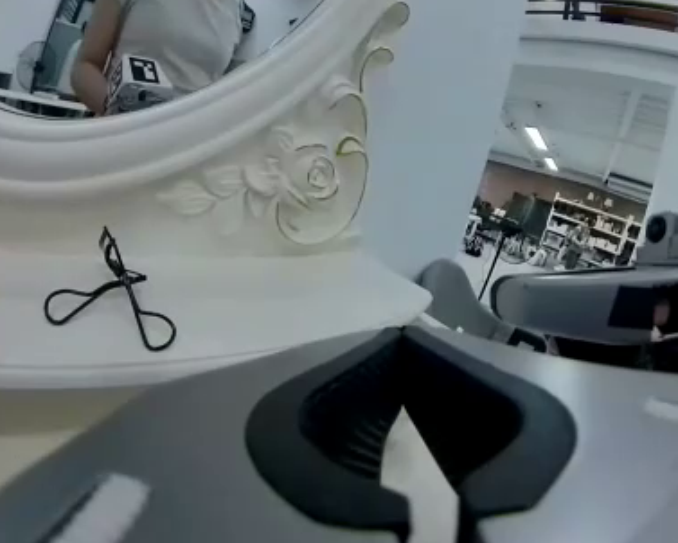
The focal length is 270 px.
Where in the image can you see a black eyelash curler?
(123, 277)

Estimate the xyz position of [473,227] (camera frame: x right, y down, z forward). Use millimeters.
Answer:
(1995, -597, 3674)

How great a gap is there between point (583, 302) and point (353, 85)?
11.05 inches

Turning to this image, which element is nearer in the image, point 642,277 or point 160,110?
point 642,277

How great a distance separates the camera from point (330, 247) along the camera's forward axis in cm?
34.5

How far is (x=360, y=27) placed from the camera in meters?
0.198

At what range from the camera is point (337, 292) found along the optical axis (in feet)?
0.908

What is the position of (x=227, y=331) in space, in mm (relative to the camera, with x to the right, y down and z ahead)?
(-74, 41, 187)

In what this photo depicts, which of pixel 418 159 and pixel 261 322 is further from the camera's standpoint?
pixel 418 159

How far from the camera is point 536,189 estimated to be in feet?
11.495

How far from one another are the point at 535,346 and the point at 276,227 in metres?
0.838

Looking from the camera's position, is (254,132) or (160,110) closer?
(160,110)

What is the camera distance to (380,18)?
8.05 inches

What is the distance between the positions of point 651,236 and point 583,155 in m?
4.601

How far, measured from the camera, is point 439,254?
25.94 inches

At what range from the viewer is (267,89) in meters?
0.192

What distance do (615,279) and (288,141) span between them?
265 millimetres

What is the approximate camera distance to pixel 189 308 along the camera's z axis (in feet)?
0.636
